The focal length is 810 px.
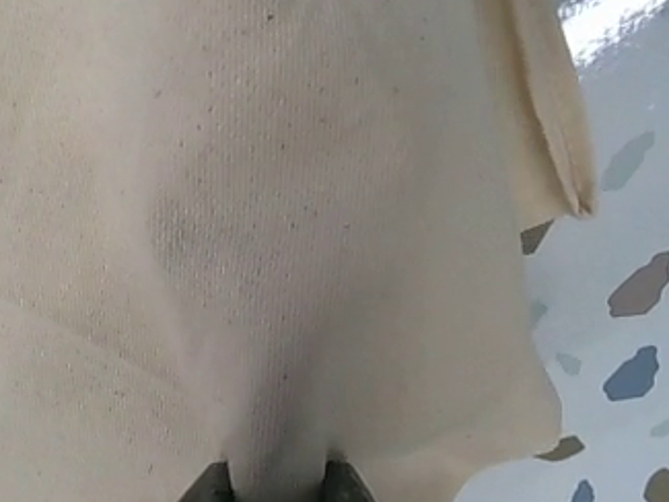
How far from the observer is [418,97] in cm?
16.8

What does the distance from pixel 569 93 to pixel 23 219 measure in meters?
0.13

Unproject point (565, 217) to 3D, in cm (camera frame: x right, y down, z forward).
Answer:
(5.7, -0.8, 20.1)

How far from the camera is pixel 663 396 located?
0.22 m

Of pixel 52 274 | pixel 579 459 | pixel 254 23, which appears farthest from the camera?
pixel 579 459

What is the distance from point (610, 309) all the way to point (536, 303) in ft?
0.07

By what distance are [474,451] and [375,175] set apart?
8.8 centimetres

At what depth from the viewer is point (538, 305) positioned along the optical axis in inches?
8.27

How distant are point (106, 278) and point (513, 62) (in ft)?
0.34

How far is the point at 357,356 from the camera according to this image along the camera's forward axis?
0.547 ft

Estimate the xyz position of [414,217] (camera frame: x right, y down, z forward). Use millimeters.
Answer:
(17, -7, 174)

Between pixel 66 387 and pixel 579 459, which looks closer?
pixel 66 387

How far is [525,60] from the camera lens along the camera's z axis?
0.18 metres

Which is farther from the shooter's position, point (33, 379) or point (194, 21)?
point (33, 379)

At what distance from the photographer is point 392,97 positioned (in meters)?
0.16

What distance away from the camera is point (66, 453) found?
0.20 metres

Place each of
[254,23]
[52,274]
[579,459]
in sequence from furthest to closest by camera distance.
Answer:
[579,459] > [52,274] > [254,23]

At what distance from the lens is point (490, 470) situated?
0.23 m

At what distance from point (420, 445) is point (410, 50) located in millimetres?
94

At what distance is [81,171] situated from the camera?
0.18 meters

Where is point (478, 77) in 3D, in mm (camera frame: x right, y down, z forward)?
(31, -37, 178)

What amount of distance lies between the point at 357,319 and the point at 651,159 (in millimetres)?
86

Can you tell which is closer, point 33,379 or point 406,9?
point 406,9
